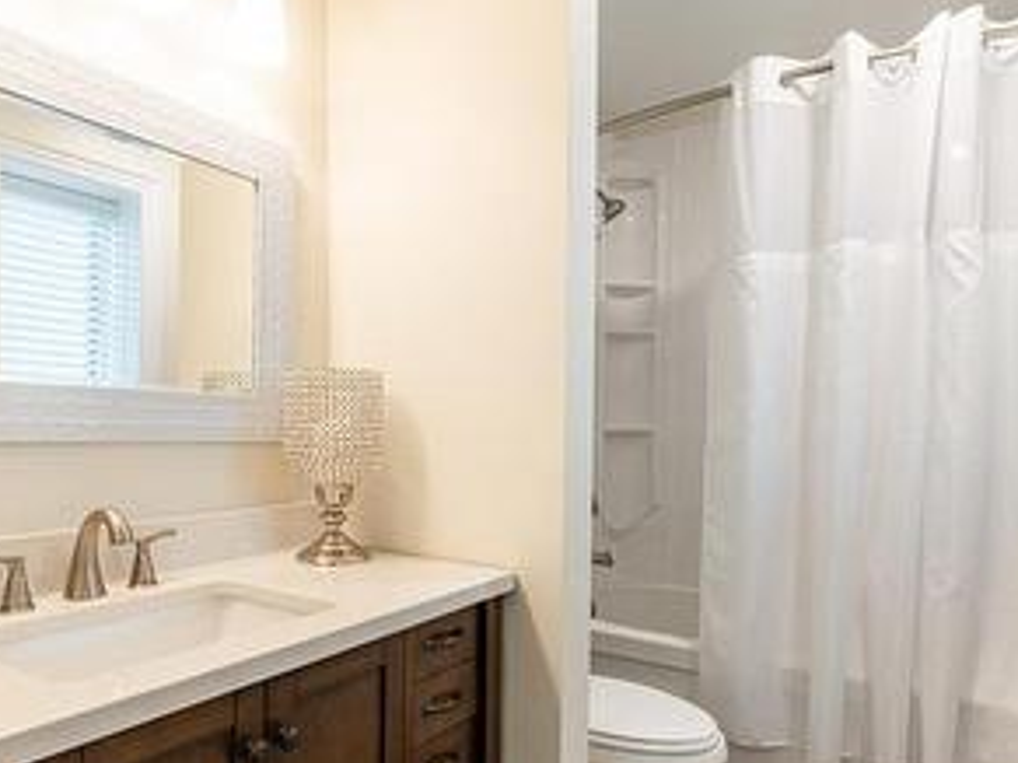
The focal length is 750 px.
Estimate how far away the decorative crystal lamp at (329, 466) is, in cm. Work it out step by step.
Edges: (333, 368), (333, 566)
True size ≈ 38.3 cm
Size in pixels = 566 − 368 = 198 px
Depth = focal length × true size ÷ size in pixels = 750 × 38.3 ÷ 198 = 145.1 cm
